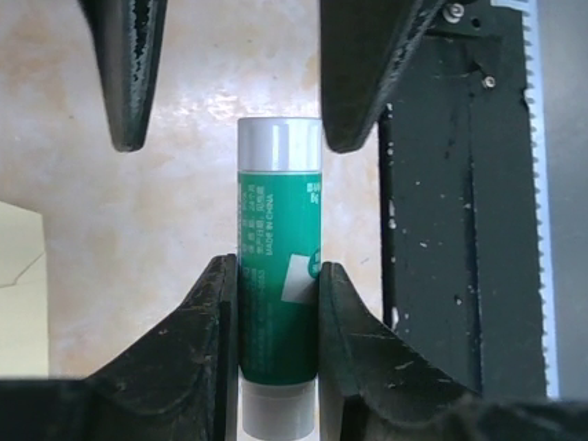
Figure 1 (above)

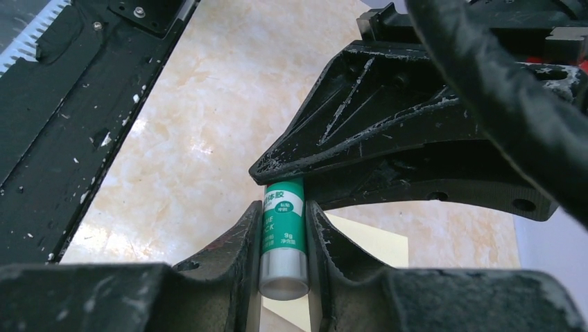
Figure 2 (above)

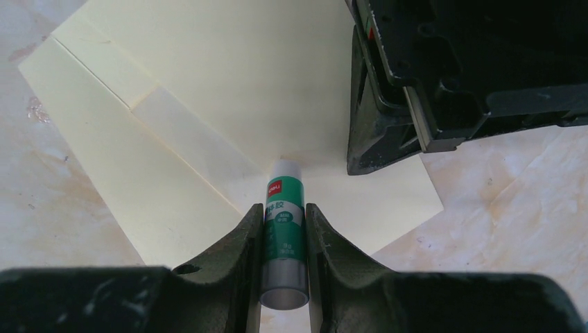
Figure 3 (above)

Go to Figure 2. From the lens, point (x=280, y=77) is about 18.3 in away.
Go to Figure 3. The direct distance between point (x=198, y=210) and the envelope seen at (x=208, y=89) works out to 2.8 in.
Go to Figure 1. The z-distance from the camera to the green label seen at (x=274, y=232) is 5.1 in.
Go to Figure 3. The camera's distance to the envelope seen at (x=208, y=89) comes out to 5.7 in.
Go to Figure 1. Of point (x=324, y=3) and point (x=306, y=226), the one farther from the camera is point (x=324, y=3).
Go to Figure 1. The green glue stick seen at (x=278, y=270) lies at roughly 5.1 in from the camera.
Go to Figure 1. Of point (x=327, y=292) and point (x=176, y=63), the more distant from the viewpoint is point (x=176, y=63).
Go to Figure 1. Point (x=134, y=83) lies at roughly 4.7 in from the camera.
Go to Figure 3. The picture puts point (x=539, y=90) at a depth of 2.8 in.
